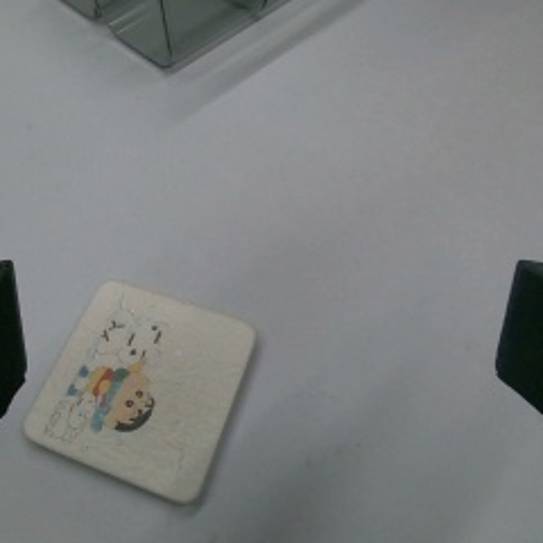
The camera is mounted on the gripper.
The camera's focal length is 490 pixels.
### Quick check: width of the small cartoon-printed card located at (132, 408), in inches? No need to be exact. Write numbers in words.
two inches

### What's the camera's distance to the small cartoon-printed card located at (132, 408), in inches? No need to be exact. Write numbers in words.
six inches

